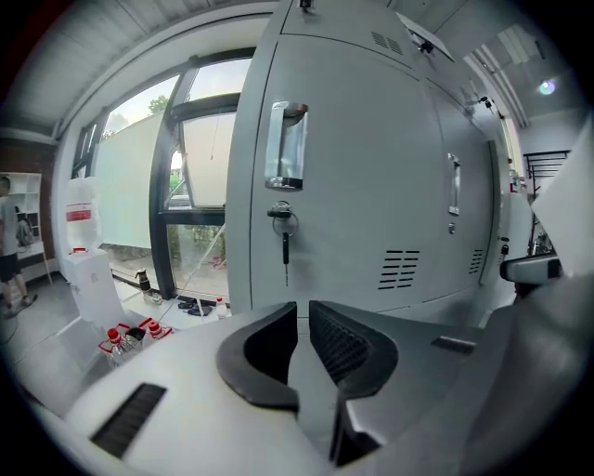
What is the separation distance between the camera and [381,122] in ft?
0.448

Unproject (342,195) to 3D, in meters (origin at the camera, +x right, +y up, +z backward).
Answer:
(0.049, 0.044, -0.150)

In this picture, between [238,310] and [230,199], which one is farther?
[238,310]

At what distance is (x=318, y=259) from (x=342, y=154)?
124mm

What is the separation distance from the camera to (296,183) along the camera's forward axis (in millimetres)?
143

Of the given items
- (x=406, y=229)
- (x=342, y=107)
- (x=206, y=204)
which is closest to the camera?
(x=342, y=107)

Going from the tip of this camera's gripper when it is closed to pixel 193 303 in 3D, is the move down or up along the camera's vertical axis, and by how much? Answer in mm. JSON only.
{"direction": "down", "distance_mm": 456}

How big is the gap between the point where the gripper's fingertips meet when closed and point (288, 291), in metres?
0.061

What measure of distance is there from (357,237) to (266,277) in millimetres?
118

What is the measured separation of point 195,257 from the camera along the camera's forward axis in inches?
44.60

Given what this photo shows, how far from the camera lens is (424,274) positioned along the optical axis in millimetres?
182

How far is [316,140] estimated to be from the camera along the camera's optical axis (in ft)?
0.450

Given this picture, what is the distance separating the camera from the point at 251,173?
13.9 centimetres

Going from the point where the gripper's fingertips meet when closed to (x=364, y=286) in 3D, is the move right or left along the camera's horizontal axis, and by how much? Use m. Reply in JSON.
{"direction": "right", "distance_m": 0.080}

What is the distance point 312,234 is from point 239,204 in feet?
0.283

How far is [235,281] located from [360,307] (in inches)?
6.85

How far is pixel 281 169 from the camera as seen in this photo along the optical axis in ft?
0.457

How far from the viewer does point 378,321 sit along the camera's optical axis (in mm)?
62

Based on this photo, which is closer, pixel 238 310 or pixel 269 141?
pixel 269 141

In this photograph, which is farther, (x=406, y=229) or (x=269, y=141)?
(x=406, y=229)

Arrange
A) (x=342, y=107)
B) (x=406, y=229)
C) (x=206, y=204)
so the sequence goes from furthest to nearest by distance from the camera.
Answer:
(x=206, y=204)
(x=406, y=229)
(x=342, y=107)

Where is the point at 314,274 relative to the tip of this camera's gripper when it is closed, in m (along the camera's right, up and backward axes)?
(0.010, 0.006, -0.054)

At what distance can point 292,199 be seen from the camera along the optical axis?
0.482 feet

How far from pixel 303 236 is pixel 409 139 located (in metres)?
0.202

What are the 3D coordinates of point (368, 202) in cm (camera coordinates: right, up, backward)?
(8.2, 3.9, -15.4)

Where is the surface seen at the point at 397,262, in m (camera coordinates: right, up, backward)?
(0.138, -0.039, -0.172)

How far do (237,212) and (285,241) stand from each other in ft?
0.203
